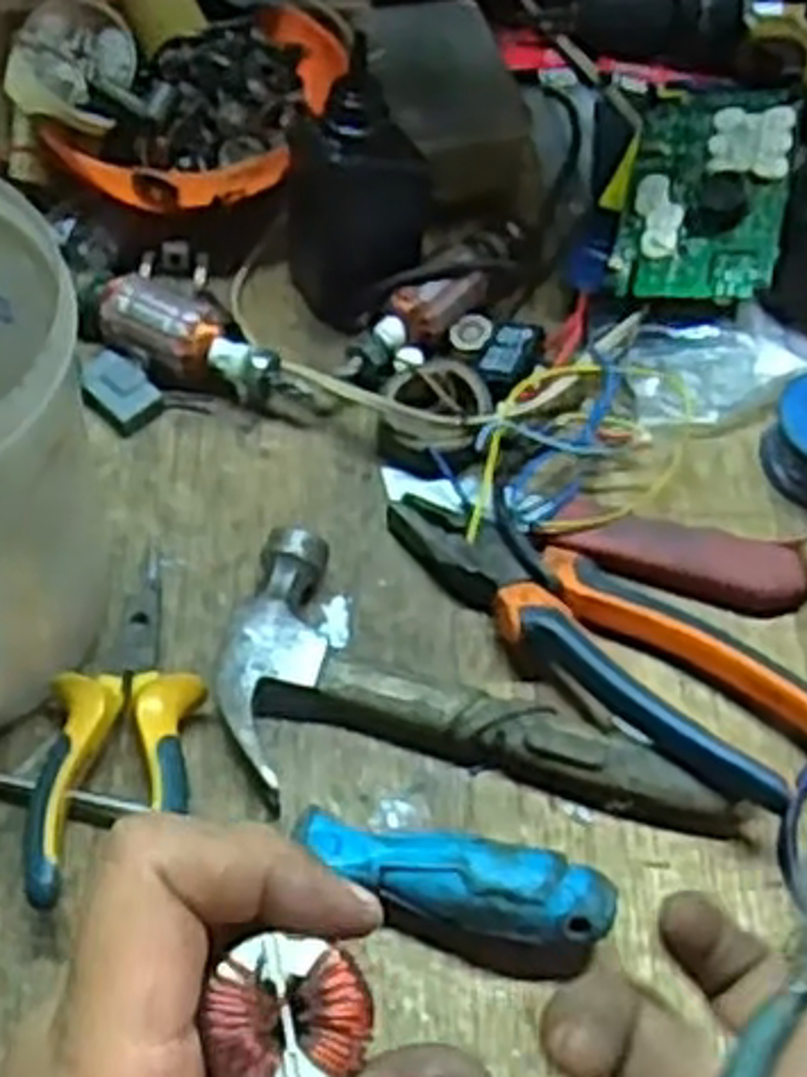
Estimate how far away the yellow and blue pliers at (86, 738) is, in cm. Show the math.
Edges: (155, 590), (39, 909)
True size across the line of sight ≈ 12.9 cm
Size in the image = √((155 - 39)² + (909 - 590)²) = 339 px
Focal length ≈ 1440 px
Depth = focal length · true size / size in the image = 1440 · 12.9 / 339 = 54.8 cm
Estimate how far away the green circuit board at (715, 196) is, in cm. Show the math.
Edges: (712, 88), (711, 303)
True size across the line of sight ≈ 9.6 cm
Size in the image = √((712 - 711)² + (303 - 88)²) = 215 px
Depth = focal length · true size / size in the image = 1440 · 9.6 / 215 = 64.3 cm
